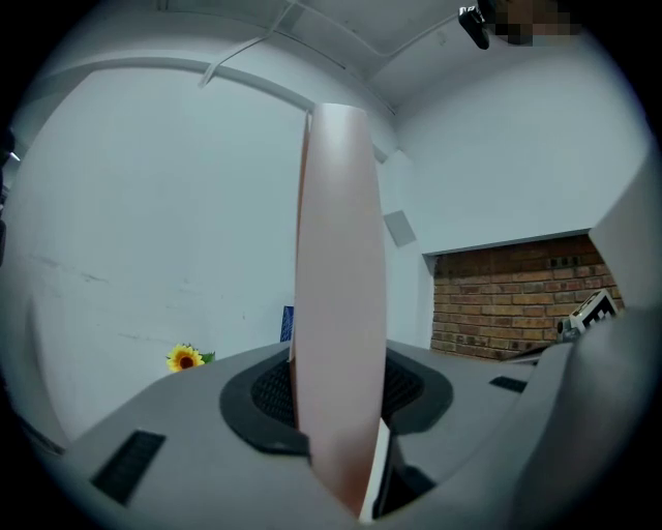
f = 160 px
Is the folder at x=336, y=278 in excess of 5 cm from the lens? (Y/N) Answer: Y
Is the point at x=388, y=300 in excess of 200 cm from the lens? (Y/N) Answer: N
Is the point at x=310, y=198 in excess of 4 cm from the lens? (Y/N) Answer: Y
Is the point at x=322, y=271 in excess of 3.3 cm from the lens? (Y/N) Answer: Y
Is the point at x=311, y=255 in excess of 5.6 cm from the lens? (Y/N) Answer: Y
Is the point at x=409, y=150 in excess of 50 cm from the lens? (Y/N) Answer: Y
